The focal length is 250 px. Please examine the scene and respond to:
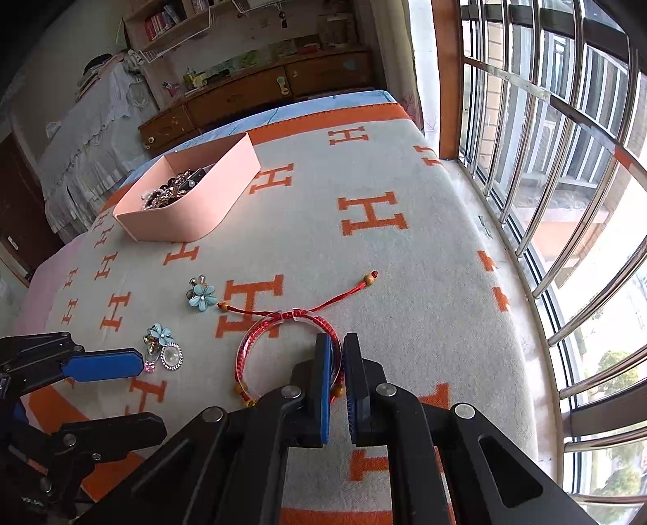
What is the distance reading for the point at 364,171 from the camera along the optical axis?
0.223 metres

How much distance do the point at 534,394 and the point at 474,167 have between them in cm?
69.2

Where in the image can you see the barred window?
(550,161)

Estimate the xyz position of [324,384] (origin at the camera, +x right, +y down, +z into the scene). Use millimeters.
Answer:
(0, 42, 80)

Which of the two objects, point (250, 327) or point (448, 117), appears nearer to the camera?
point (250, 327)

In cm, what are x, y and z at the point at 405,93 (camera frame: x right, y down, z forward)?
(19.9, -43.2, 51.5)

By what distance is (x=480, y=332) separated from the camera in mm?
114

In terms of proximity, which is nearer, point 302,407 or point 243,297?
point 302,407

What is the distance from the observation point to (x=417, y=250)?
0.513 ft

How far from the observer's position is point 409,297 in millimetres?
138

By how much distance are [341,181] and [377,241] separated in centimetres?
8.0

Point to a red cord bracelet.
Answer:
(249,351)

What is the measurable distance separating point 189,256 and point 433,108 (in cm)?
65.3

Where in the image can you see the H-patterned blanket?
(406, 285)

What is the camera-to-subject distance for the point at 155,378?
139 millimetres

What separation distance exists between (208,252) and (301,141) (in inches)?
7.31

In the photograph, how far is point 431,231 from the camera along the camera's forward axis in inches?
6.45

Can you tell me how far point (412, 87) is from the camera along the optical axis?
0.488 m

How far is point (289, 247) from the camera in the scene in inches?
7.20

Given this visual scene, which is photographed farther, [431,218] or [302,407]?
[431,218]
